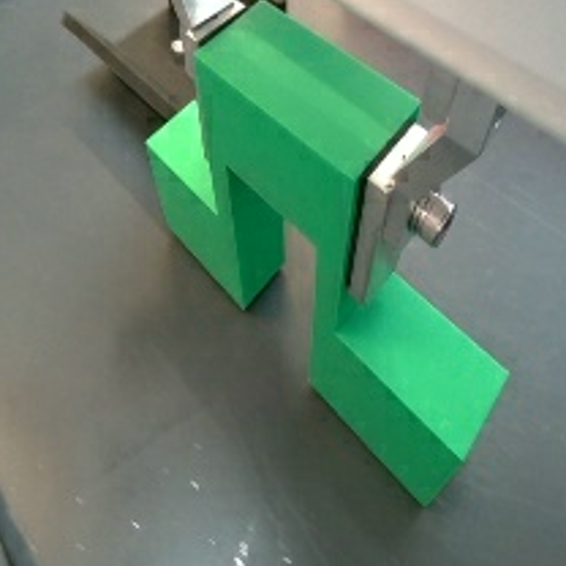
As seen in the photo, which lies farther from the camera: the point at x=346, y=491 or the point at x=523, y=129? Answer in JSON.
Answer:
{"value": "point at x=523, y=129"}
From the camera's point of view, which is nearer: the point at x=74, y=442 or the point at x=374, y=93? Answer in JSON.
Answer:
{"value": "point at x=374, y=93"}
In this image, is the point at x=453, y=104 over 19 cm away from the camera? Answer in JSON.
Answer:
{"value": false}
For this image, determine the depth of the point at x=300, y=436. Answer in cm. Answer in JSON.
Answer:
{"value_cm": 18.1}
Depth estimate for the point at x=496, y=20, please. Answer in cm. Answer in JSON.
Answer:
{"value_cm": 6.6}
